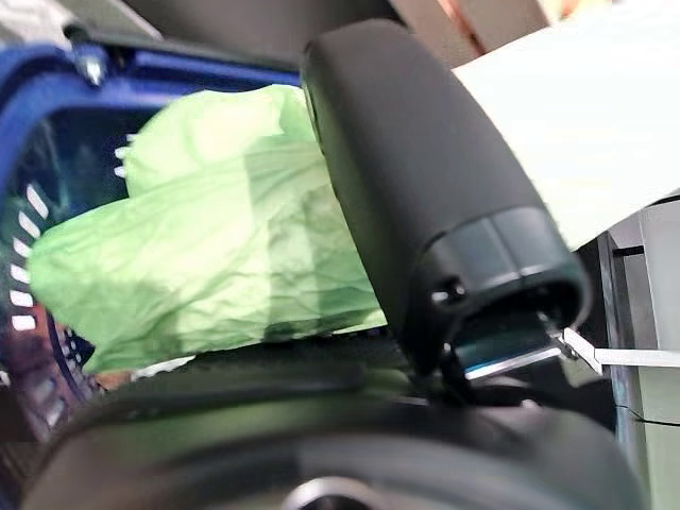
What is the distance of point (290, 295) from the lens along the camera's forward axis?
0.105 meters

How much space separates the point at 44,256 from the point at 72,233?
0.034ft

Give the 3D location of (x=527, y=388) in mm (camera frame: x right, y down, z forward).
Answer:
(32, 24, 54)

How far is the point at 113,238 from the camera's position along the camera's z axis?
10.3 cm

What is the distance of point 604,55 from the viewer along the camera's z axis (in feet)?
0.341

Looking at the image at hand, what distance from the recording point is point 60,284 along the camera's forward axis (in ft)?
0.321

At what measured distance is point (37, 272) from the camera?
0.099 m

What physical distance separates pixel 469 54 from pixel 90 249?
0.356m

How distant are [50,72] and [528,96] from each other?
227mm

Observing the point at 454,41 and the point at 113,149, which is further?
the point at 454,41

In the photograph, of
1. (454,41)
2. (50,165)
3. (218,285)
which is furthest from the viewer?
(454,41)

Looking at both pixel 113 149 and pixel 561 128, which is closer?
pixel 561 128

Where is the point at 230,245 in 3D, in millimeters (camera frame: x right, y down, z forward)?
(-34, -1, 104)

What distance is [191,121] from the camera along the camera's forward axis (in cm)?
13.1

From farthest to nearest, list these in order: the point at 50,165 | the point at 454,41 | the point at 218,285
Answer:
the point at 454,41 > the point at 50,165 > the point at 218,285

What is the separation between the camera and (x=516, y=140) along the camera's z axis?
10.4 centimetres

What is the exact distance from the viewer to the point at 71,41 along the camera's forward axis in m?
0.169

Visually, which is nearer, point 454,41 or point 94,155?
point 94,155

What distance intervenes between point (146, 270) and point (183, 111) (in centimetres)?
7.0

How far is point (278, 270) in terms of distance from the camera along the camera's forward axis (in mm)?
105

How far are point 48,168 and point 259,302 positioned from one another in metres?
0.185

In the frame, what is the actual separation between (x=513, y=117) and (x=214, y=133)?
0.112 m

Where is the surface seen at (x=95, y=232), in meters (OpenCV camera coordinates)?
(-0.078, -0.005, 0.104)
